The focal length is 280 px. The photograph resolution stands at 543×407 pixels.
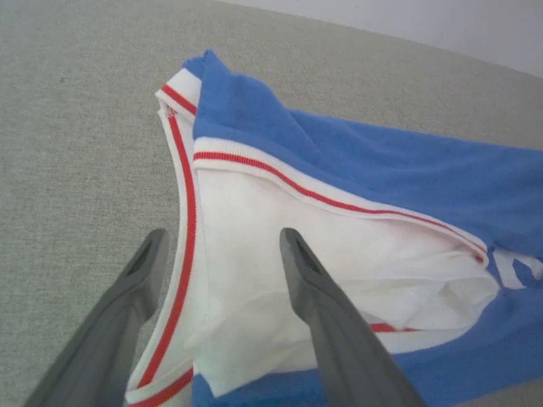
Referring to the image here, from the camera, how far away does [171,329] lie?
0.386 ft

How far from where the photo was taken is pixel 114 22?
232 mm

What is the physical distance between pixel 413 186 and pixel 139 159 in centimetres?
17.7

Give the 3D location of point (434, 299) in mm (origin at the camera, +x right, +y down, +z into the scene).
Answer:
(81, 49, 146)

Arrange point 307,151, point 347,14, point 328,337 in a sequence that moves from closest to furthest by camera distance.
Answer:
point 328,337, point 307,151, point 347,14

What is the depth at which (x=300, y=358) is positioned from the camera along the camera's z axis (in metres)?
0.119

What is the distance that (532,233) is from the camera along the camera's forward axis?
0.673ft

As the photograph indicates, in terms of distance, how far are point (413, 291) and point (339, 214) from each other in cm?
5.2

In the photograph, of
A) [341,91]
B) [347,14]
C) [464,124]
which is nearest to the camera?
[341,91]

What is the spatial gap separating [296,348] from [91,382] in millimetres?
88

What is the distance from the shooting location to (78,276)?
11.6cm

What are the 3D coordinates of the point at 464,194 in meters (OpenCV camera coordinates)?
(0.135, -0.006, 0.210)

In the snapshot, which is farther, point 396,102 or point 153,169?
point 396,102

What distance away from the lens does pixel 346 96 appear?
24.9 cm

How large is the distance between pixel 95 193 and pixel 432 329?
0.186 m

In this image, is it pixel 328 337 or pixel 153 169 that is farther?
pixel 153 169

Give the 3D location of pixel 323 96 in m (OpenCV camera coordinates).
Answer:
(0.042, -0.088, 0.239)

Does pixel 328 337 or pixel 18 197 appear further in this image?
pixel 18 197

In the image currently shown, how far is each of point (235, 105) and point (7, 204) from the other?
12.9 cm

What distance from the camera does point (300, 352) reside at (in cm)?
11.9

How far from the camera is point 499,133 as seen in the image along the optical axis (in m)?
0.298

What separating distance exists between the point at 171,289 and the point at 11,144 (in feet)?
0.409

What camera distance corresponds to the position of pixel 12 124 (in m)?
0.143
